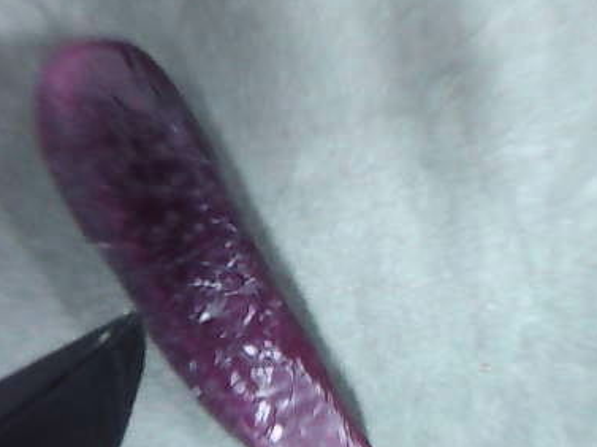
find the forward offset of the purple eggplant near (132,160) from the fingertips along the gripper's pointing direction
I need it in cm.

Roughly 6.5 cm

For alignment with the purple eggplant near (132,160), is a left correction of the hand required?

Yes

